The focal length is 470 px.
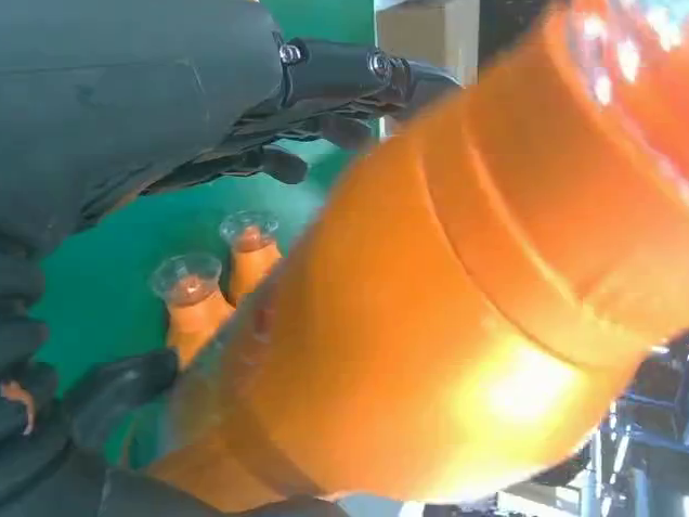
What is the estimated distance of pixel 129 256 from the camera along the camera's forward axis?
421mm

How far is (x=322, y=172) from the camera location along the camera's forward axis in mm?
740

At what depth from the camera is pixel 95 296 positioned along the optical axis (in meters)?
0.39

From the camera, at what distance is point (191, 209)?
19.13 inches

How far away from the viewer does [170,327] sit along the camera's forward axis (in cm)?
45.7

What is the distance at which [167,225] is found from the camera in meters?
0.46

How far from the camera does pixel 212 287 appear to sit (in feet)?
1.50

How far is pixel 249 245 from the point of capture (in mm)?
516
